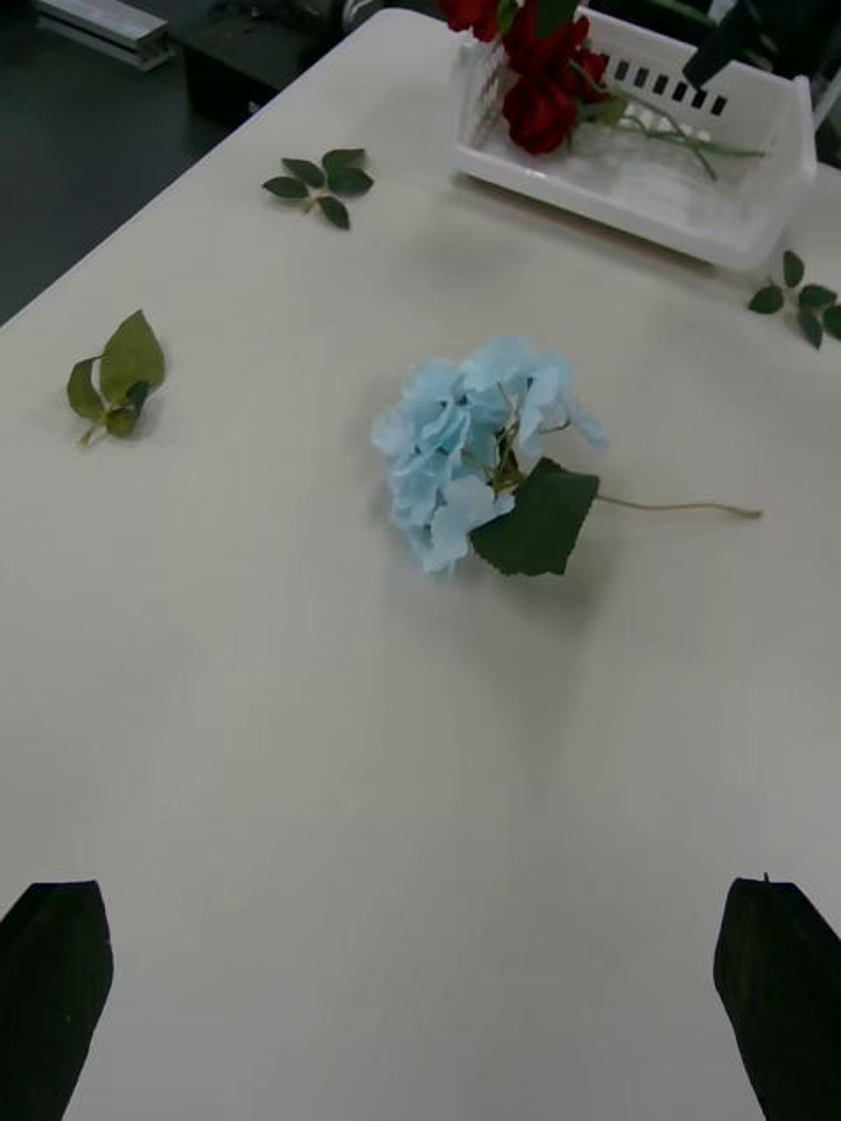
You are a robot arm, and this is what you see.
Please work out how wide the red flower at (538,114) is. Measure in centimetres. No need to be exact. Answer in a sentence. The breadth of the red flower at (538,114) is about 8 centimetres.
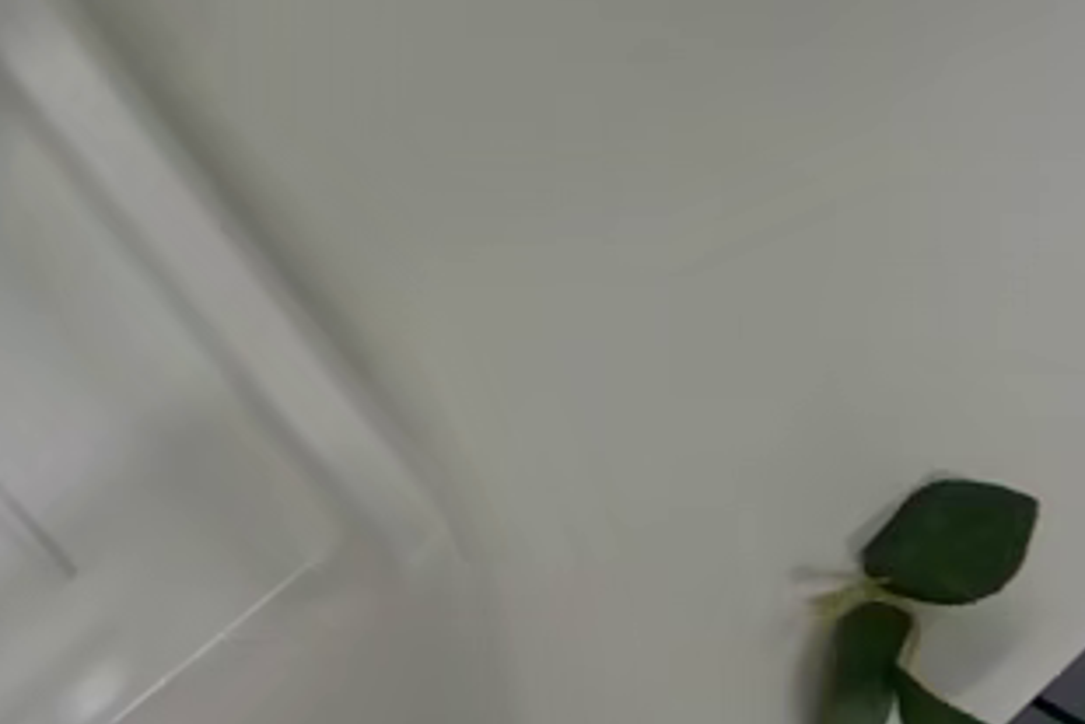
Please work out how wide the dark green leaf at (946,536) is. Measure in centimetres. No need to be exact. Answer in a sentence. The breadth of the dark green leaf at (946,536) is about 4 centimetres.
